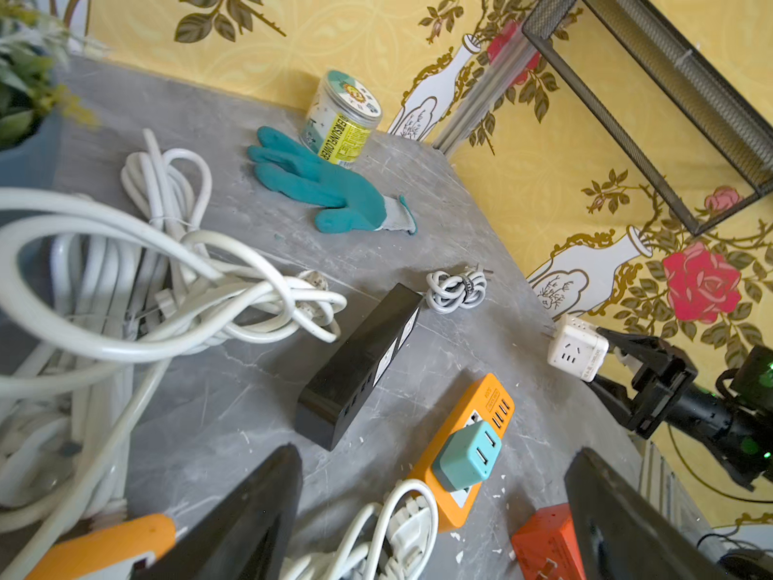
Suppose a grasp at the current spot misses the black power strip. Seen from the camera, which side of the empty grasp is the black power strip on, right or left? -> left
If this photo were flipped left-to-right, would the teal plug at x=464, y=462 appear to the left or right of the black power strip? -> left
